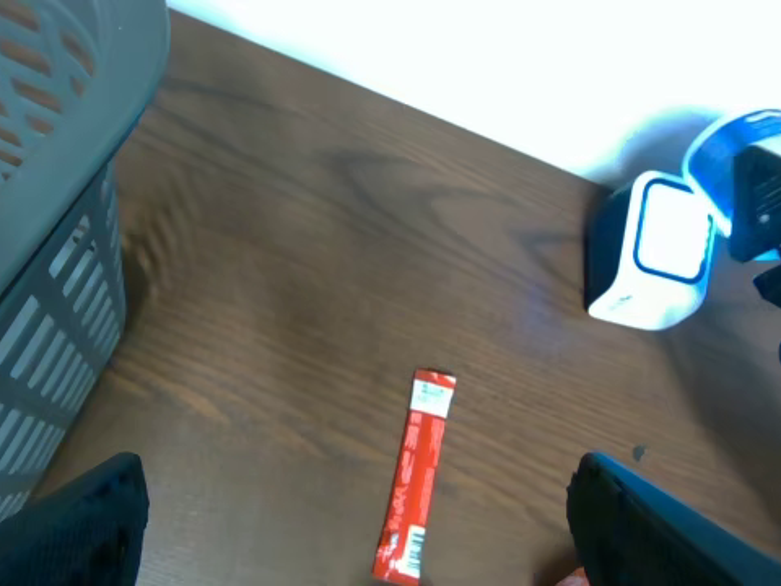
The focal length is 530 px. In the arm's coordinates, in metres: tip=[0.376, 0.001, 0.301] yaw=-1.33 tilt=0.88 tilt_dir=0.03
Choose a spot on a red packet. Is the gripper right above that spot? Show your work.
Red packet: at (397, 555)
Spot straight below the gripper: (242, 506)
Error right in the picture ≈ 0.112 m
Error up in the picture ≈ -0.031 m
Picture right, in the arm's axes = (cos(yaw), sin(yaw)) = (cos(-1.33), sin(-1.33)) = (0.238, -0.971)
Picture up, in the arm's axes = (-sin(yaw), cos(yaw)) = (0.971, 0.238)
Move = error right × picture right + error up × picture up = 0.112 × (0.238, -0.971) + (-0.031) × (0.971, 0.238) = (-0.003, -0.116) m
New position = tip + move = (0.376, 0.001) + (-0.003, -0.116) = (0.373, -0.115) m
Length of the move = √((-0.003)² + (-0.116)²) = 0.116 m
Lined up (within 0.02 m)? 0.116 ≥ 0.02, so no
